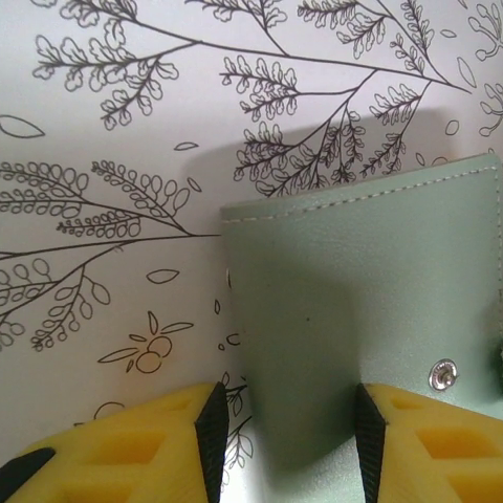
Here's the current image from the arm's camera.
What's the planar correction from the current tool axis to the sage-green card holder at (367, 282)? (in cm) 1.7 to the right / 2.7 up
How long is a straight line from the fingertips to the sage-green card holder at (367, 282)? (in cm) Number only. 3.3
